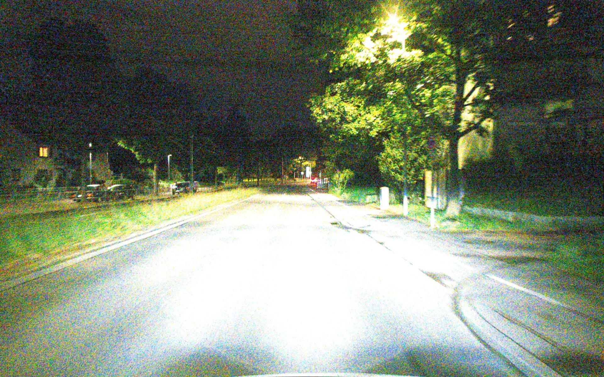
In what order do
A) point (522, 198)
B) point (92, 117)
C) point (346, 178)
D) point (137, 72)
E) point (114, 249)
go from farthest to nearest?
1. point (137, 72)
2. point (346, 178)
3. point (92, 117)
4. point (522, 198)
5. point (114, 249)

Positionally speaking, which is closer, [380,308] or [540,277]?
[380,308]

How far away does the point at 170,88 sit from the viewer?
55.9 metres

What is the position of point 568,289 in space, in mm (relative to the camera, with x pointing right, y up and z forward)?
(3580, -1363, 6953)

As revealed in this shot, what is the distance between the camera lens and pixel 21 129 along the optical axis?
194 feet

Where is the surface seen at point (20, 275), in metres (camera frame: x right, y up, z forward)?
(-4.36, -1.30, 7.75)

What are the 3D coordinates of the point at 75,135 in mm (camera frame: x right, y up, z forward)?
(-15609, 3187, 34161)

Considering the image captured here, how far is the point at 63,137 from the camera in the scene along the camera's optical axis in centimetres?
3415

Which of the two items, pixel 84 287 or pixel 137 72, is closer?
pixel 84 287

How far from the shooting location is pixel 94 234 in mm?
12653

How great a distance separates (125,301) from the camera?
6.54 m

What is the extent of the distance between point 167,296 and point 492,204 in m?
15.9

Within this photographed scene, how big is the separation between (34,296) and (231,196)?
1317 inches

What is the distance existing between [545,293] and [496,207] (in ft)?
44.0

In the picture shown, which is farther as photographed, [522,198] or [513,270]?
[522,198]

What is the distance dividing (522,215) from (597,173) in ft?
8.67

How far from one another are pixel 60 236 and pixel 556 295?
9508 mm

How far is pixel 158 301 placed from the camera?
21.3 feet

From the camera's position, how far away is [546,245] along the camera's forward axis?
40.0 feet

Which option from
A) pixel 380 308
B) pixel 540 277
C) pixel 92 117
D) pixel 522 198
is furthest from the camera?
pixel 92 117

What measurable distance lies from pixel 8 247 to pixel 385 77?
34.1 feet

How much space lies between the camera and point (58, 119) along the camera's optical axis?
3355 cm

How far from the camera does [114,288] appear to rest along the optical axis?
732 cm
